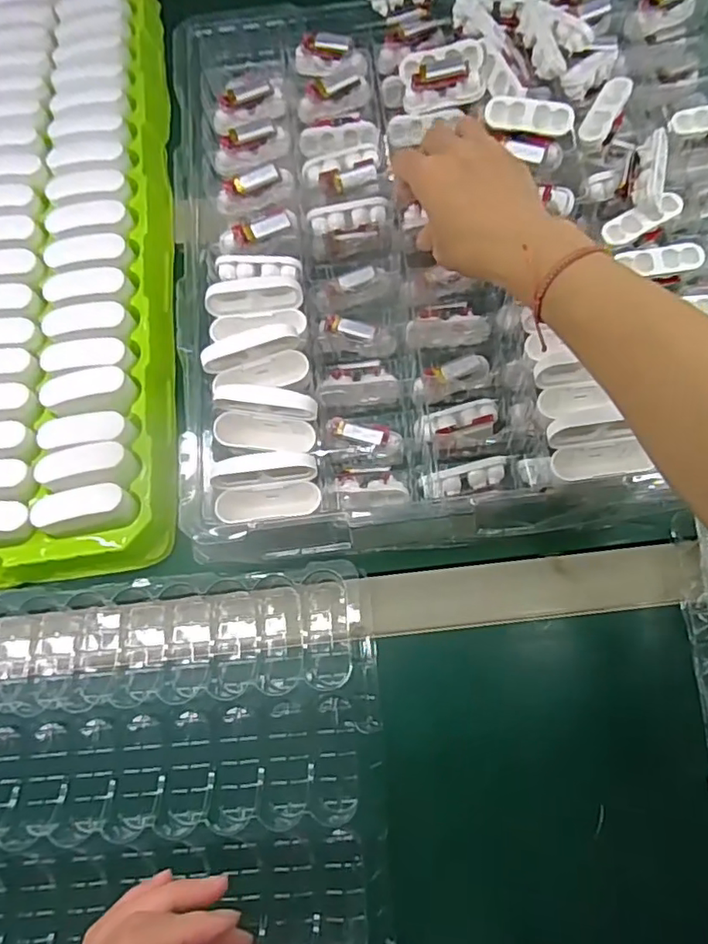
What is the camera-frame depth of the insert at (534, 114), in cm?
44.2
